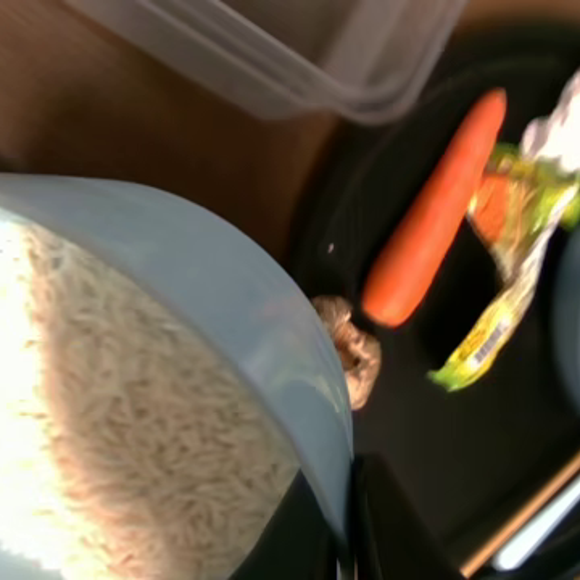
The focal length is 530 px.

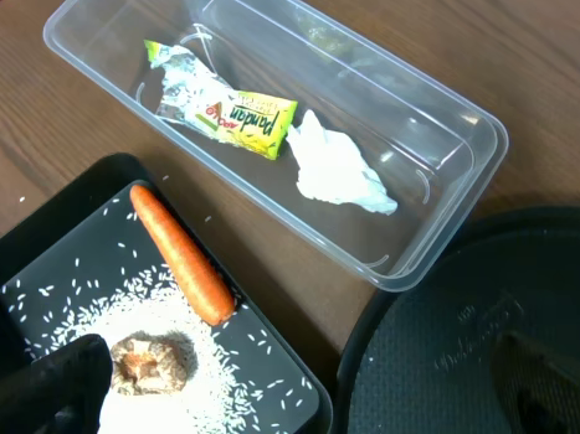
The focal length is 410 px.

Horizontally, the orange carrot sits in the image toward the left.
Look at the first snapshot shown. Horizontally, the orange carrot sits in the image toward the right.
